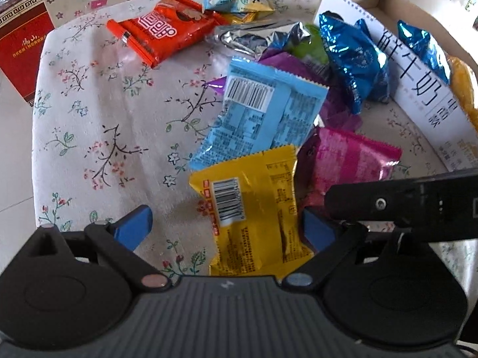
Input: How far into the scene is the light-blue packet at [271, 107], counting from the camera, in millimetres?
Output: It's 155 millimetres away.
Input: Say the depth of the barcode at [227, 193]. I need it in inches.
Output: 5.4 inches, roughly.
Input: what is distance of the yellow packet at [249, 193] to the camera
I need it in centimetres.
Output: Roughly 13.7 centimetres from the viewpoint.
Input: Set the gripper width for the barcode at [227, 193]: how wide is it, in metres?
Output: Probably around 0.015 metres.
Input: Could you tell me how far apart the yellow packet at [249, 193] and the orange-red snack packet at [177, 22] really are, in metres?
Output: Looks like 0.176 metres.
